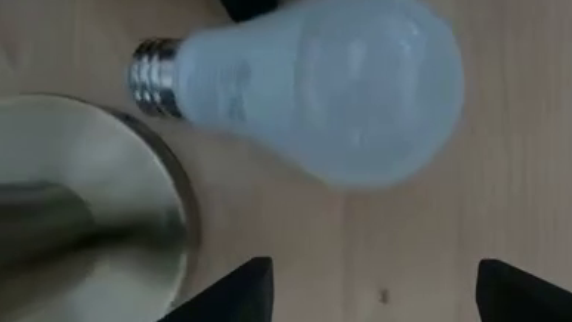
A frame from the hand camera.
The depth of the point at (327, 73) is 128mm.
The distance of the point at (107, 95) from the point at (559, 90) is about 166mm.
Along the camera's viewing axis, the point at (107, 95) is 180mm out.
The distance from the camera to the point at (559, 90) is 172mm.
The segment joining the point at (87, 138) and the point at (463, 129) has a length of 137mm.
